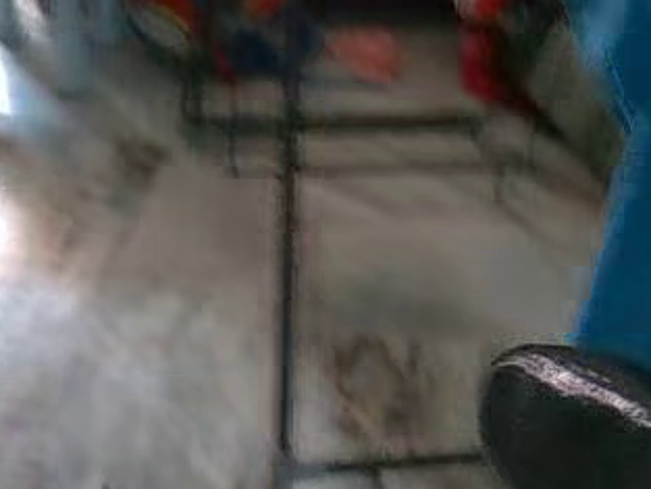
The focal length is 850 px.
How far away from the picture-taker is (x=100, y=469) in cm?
93.7

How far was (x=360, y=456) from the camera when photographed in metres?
1.02

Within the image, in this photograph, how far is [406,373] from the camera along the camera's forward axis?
1157 millimetres

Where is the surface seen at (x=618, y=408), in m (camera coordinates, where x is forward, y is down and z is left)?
(0.083, 0.016, -0.027)

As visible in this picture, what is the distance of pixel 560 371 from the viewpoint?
9.3 cm

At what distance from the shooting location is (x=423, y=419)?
3.583ft

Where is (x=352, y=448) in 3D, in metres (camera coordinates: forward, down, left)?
(1.033, 0.251, -0.033)

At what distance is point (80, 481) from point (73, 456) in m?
0.04

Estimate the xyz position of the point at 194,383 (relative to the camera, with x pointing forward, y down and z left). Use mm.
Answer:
(1076, 181, 170)

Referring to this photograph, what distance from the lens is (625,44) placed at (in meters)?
0.37

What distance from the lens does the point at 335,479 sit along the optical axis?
3.237 feet

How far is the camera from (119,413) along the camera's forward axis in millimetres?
1014

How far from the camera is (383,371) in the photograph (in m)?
1.15
